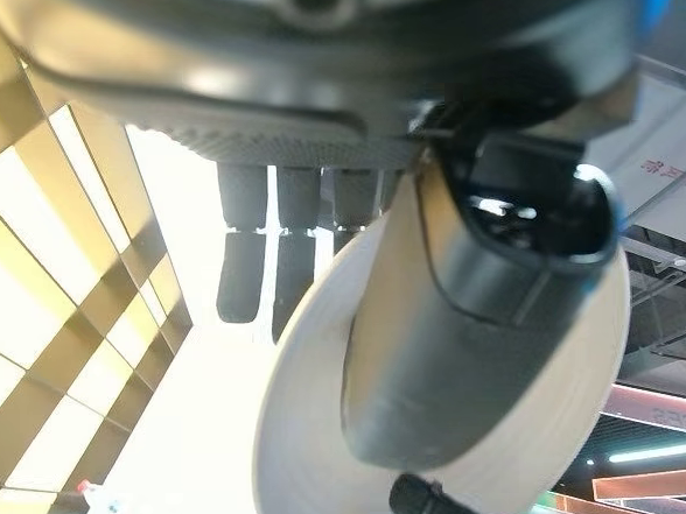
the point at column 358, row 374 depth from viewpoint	0.10 m.
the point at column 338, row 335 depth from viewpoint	0.11 m.
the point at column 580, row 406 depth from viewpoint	0.18 m.
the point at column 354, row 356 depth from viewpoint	0.10 m.
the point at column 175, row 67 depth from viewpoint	0.05 m.
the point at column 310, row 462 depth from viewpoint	0.13 m.
